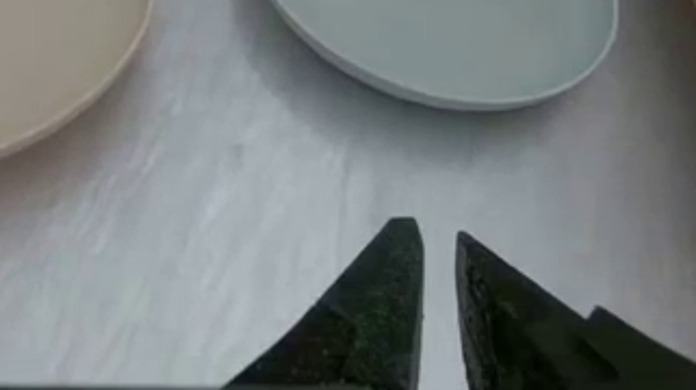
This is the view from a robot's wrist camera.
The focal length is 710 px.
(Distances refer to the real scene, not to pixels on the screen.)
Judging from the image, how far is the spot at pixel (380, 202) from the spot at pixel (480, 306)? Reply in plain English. 7.8 inches or so.
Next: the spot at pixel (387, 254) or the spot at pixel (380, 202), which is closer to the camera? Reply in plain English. The spot at pixel (387, 254) sits closer.
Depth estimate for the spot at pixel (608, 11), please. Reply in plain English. That's 13.5 inches.
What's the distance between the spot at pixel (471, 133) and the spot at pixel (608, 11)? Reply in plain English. Approximately 4.0 inches.
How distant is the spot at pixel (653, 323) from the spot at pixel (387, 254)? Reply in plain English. Around 9.1 inches, point to point.
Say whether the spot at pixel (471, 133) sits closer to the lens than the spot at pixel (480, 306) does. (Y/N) N
